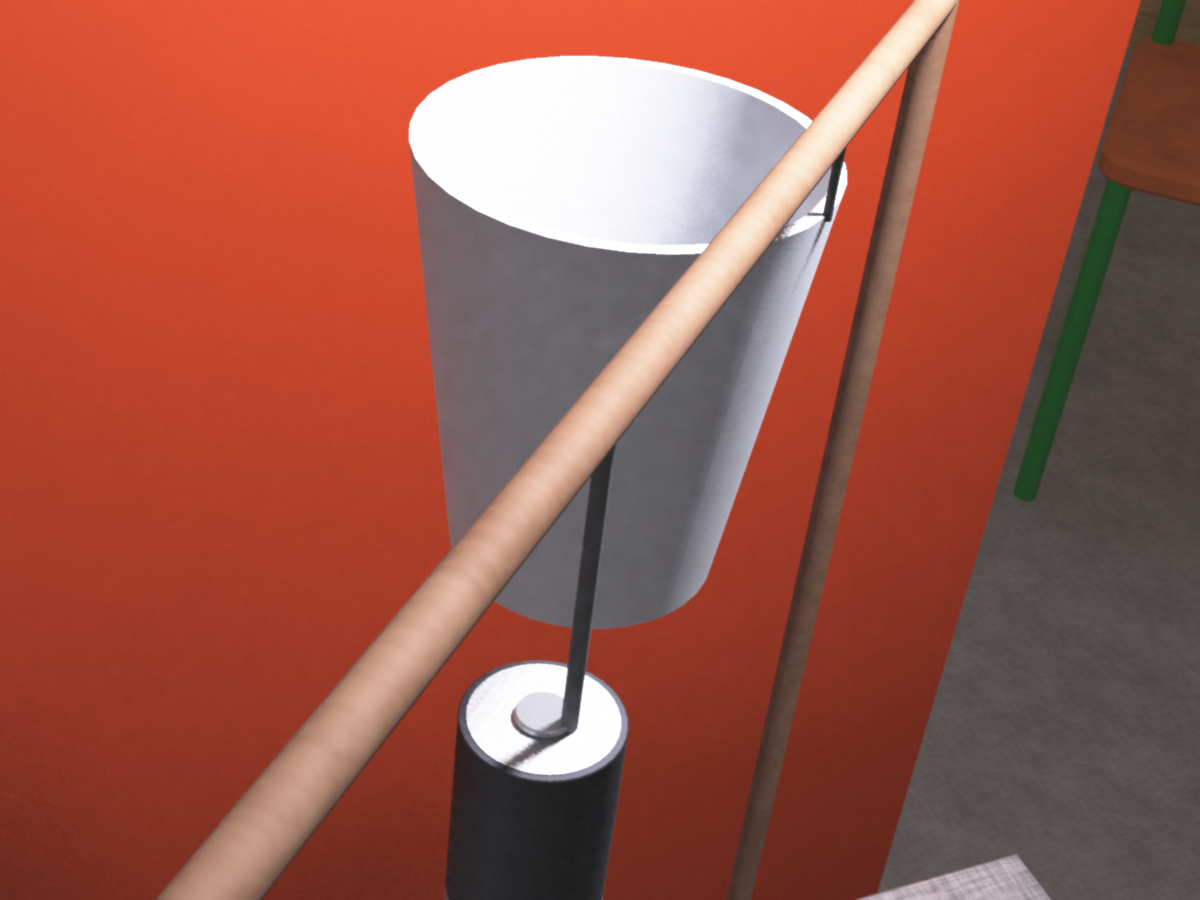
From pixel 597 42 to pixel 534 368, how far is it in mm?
279

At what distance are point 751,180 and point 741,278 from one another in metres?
0.12

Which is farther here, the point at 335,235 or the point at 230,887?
the point at 335,235

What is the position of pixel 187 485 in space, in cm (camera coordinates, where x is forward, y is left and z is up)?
(61.6, 14.7, -1.3)

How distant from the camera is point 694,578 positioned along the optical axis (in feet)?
1.24

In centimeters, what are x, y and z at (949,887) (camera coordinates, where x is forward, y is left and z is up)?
(78.3, -15.8, -19.8)

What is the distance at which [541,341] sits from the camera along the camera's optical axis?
0.32 meters

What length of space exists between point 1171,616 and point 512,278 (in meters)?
1.80

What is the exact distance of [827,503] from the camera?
0.44m

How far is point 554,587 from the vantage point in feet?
1.19

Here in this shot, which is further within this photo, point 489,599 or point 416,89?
point 416,89

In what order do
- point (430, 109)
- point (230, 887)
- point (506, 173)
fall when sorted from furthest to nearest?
point (506, 173) → point (430, 109) → point (230, 887)

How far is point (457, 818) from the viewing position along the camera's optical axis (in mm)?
266

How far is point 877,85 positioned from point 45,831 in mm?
509

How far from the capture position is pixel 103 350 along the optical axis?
572 millimetres

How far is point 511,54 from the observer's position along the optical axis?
56.7 centimetres

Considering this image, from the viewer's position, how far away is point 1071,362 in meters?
2.01
